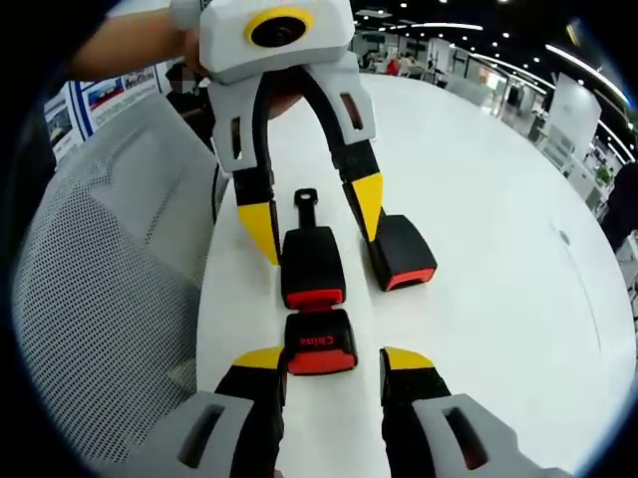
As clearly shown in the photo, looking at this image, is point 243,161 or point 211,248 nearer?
point 243,161

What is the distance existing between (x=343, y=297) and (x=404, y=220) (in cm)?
9.9

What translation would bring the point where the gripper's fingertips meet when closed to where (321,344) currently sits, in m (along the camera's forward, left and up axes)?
(0.007, 0.007, -0.003)

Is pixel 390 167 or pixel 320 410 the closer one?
pixel 320 410

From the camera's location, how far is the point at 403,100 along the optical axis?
603mm

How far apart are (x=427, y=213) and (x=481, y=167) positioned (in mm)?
247

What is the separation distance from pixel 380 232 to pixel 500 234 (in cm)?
20.2

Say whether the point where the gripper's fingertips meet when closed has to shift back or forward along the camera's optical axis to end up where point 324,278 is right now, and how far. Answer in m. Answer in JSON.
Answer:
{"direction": "forward", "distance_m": 0.037}

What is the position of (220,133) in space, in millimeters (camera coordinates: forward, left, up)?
(107, 65, 71)

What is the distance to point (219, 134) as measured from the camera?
0.11 metres

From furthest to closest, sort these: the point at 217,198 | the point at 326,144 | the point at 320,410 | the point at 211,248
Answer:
the point at 326,144, the point at 217,198, the point at 211,248, the point at 320,410

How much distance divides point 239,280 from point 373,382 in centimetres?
15.5

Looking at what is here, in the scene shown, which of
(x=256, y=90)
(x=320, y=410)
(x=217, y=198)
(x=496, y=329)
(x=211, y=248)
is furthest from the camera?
(x=217, y=198)

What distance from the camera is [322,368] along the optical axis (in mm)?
128

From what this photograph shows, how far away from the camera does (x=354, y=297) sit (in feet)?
0.61

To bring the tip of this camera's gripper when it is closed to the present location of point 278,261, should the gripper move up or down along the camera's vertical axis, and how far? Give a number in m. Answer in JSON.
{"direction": "up", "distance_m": 0.051}

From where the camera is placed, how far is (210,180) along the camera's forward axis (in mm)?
286

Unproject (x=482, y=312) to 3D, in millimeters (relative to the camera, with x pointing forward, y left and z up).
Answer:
(166, -162, -66)

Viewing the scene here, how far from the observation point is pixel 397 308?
177 mm

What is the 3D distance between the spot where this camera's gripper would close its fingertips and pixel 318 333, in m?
0.01

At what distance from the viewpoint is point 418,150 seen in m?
0.35

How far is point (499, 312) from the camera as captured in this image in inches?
6.41

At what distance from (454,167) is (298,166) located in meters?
0.28

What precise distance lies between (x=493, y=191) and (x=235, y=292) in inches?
16.87

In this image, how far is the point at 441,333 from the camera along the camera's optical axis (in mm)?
160

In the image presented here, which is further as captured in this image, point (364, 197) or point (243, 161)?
point (364, 197)

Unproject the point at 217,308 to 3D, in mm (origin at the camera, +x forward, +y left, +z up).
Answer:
(179, 103, -58)
